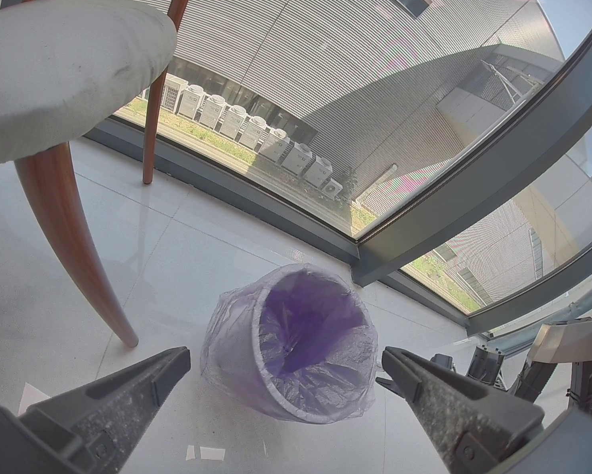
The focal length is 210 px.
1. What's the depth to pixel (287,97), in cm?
47.2
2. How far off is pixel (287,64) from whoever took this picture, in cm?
41.1
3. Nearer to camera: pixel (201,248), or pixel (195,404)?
pixel (195,404)
